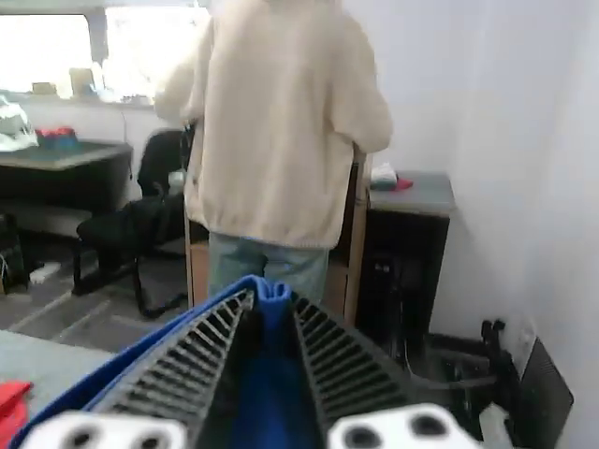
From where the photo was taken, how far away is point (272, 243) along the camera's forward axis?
1.038 m

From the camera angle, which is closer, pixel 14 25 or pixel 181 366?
pixel 181 366

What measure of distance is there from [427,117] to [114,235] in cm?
132.2

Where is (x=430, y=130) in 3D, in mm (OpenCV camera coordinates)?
(514, -338, 1603)

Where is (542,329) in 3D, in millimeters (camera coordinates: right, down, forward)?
(706, 311, 1216)

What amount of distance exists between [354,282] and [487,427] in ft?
1.747

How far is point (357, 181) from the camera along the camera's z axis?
3.918 ft

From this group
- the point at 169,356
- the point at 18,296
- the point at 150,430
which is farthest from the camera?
the point at 18,296

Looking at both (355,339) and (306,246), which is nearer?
(355,339)

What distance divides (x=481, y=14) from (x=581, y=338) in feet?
3.469

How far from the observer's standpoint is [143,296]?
1870 millimetres

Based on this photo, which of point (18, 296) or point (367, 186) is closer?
point (367, 186)

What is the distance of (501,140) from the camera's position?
1.477m

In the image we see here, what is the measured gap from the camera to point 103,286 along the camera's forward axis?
2041 millimetres

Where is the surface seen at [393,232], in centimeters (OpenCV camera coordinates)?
(35.8, 4.3, 153.3)

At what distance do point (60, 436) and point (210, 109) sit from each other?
96.3cm

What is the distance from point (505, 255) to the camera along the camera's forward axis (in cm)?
155.9

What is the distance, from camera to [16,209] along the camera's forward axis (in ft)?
7.392

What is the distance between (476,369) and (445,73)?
1077 millimetres

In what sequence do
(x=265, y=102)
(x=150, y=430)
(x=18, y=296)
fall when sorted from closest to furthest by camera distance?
(x=150, y=430) → (x=265, y=102) → (x=18, y=296)

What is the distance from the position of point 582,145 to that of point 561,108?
22.6cm

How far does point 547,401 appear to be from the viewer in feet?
3.551

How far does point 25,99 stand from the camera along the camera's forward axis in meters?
2.311
